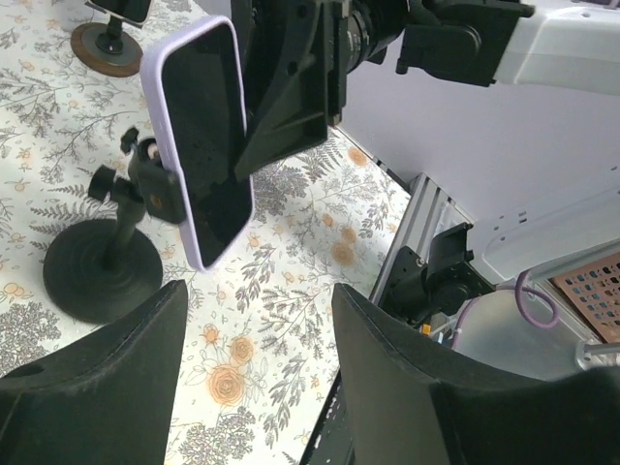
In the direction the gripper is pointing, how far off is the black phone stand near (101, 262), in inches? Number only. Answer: 6.3
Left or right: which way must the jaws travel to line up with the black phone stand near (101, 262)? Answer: left
